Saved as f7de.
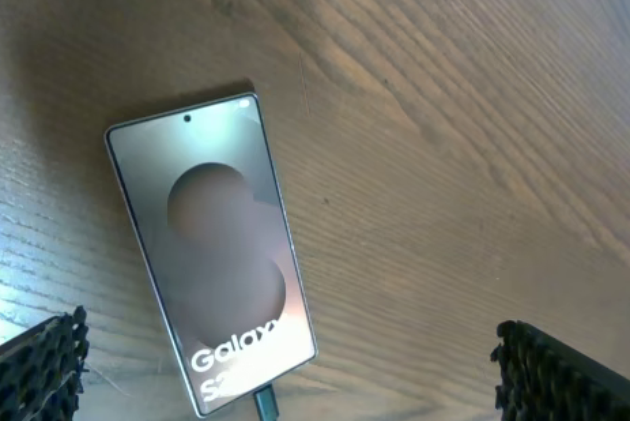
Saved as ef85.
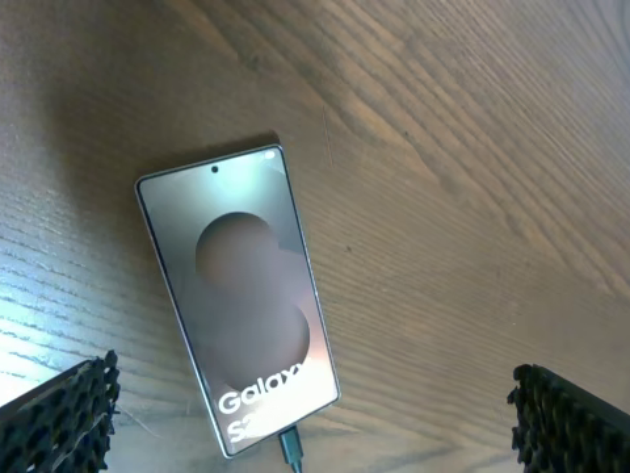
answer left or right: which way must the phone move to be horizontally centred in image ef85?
right
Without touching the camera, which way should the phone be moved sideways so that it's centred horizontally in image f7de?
right
